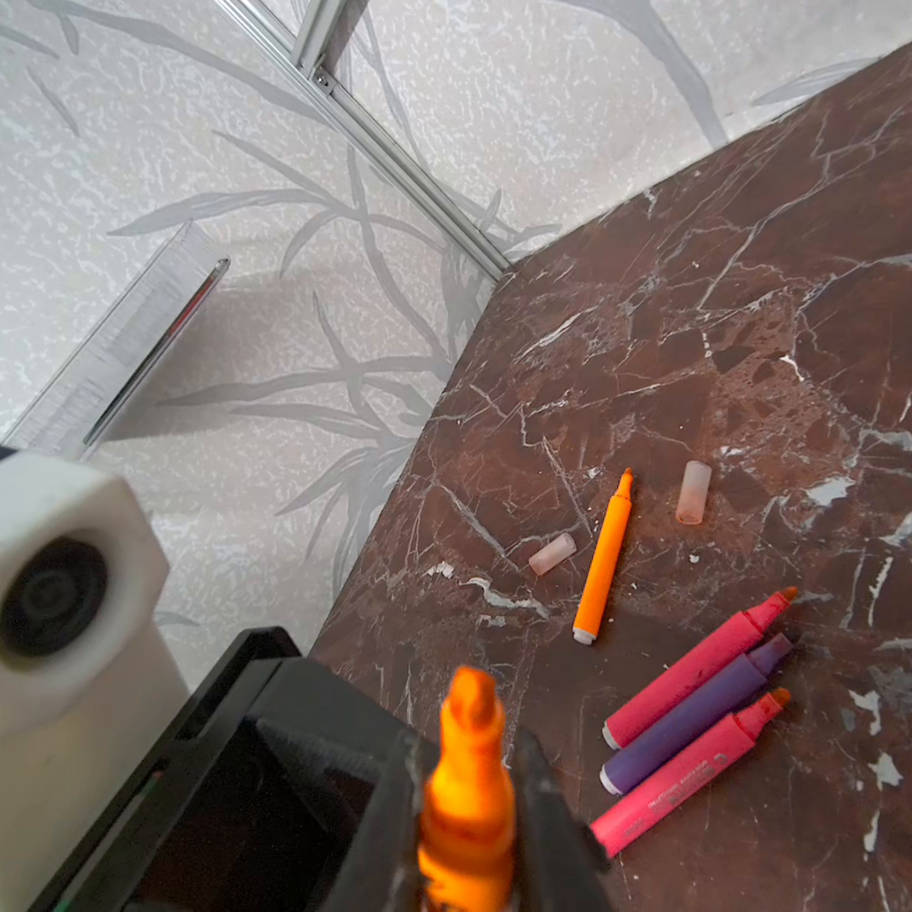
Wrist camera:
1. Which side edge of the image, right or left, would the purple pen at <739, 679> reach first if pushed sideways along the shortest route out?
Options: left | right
right
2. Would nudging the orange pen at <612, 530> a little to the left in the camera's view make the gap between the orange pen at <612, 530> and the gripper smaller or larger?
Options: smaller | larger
smaller
